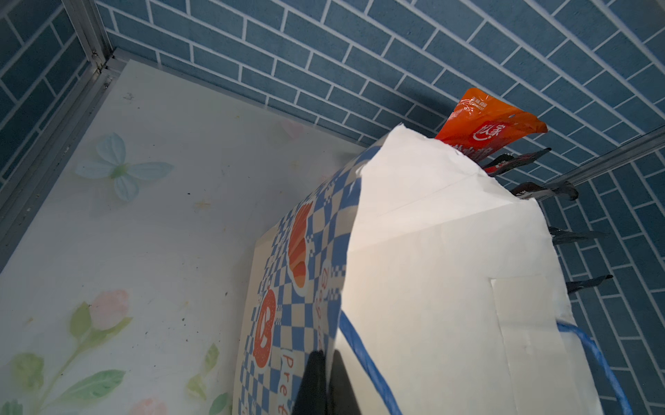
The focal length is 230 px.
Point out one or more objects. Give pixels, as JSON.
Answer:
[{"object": "blue cord handle", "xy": [363, 363]}]

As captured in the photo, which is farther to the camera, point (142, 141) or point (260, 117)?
point (260, 117)

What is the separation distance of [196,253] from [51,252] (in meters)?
0.163

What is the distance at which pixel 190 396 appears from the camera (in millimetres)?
295

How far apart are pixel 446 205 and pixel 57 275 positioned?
46.5 centimetres

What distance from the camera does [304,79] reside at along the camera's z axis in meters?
0.491

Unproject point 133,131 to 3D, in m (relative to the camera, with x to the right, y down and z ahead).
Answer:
(-0.324, -0.142, 0.393)

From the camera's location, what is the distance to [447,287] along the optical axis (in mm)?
244

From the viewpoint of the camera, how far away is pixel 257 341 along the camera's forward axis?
0.560ft

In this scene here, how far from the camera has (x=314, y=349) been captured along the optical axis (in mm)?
99

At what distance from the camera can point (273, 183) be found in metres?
0.458

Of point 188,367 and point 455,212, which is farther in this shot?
point 188,367

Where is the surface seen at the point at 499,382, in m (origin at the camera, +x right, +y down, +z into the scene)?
(0.169, 0.147, 0.226)

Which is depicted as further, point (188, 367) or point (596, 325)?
point (596, 325)

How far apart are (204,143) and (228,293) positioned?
0.262 meters

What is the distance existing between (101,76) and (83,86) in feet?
0.113

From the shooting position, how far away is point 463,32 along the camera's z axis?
412 mm

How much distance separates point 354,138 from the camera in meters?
0.621
